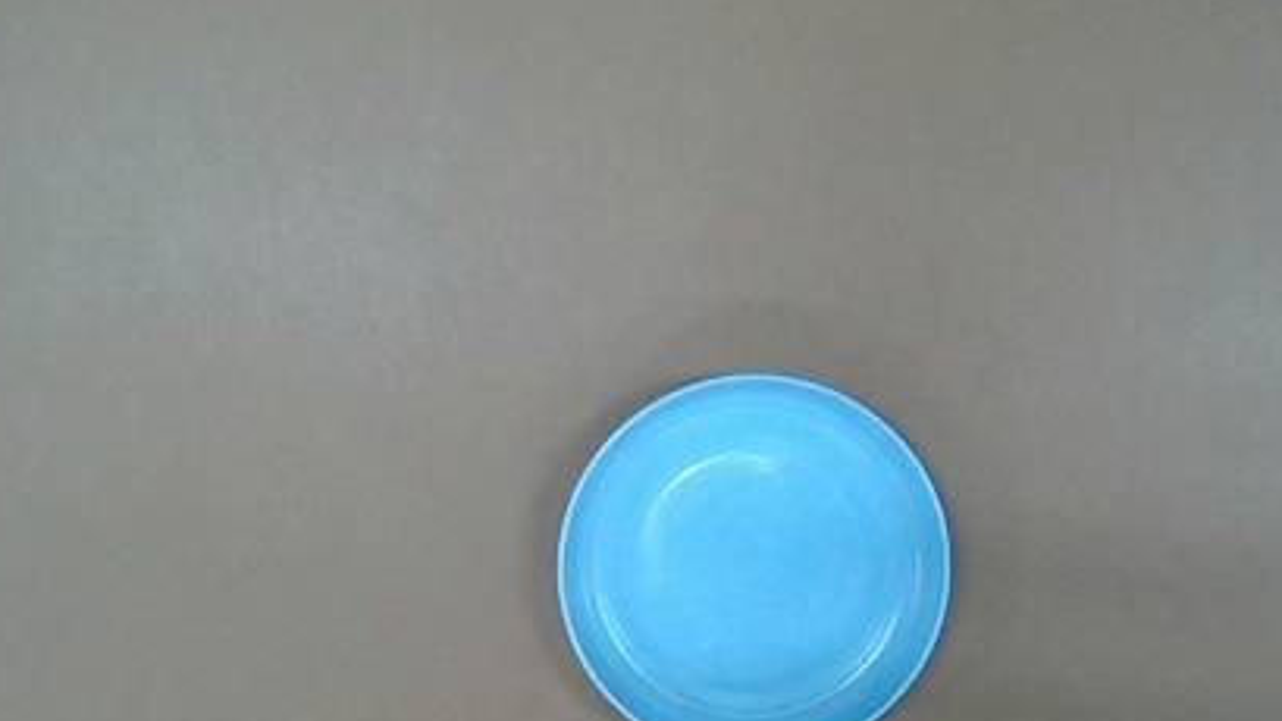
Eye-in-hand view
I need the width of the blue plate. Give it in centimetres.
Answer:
20.0 cm.
